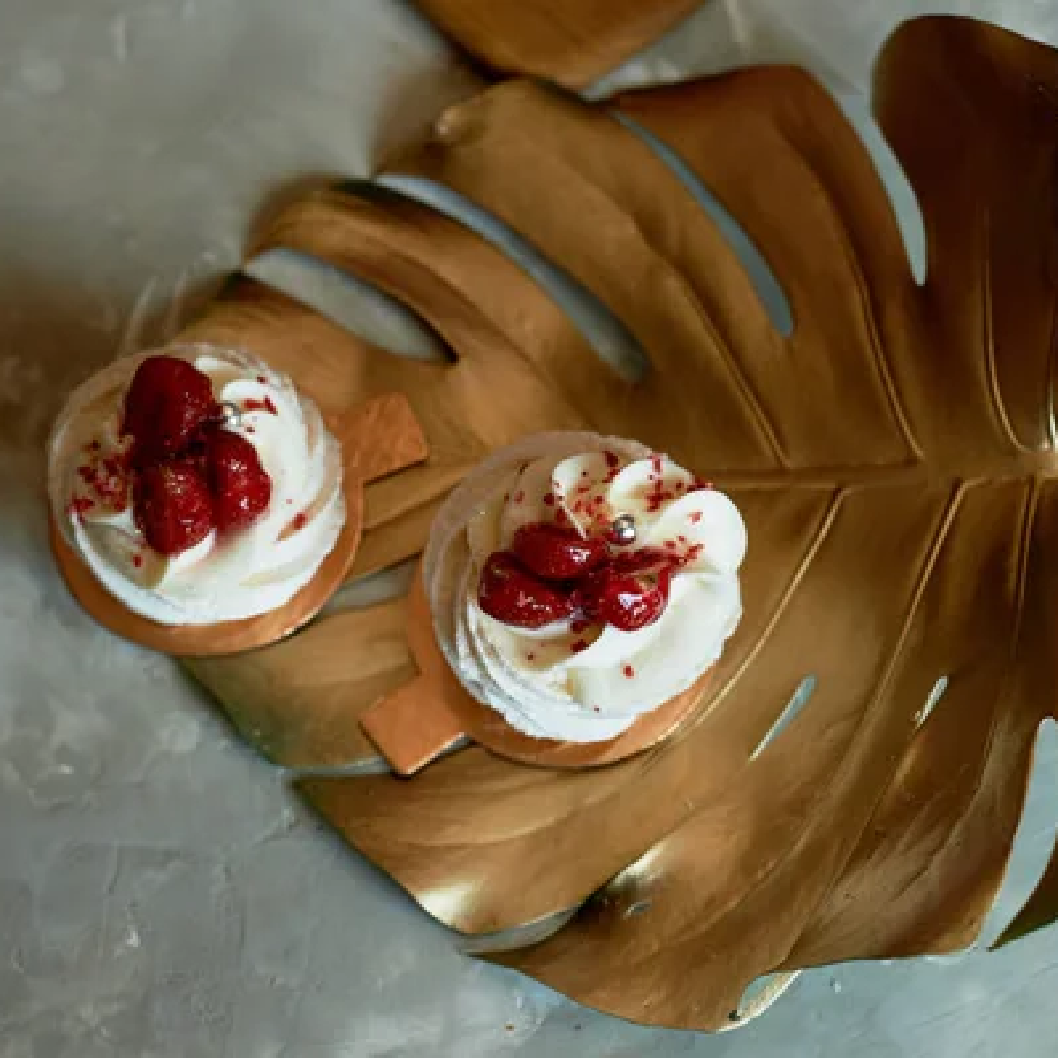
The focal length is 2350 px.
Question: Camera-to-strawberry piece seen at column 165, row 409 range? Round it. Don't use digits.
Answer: forty-nine centimetres

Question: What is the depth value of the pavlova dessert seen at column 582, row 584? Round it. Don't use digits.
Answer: fifty centimetres

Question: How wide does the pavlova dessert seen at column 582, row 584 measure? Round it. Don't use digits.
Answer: seven centimetres

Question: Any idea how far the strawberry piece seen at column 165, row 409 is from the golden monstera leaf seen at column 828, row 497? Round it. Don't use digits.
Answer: sixteen centimetres

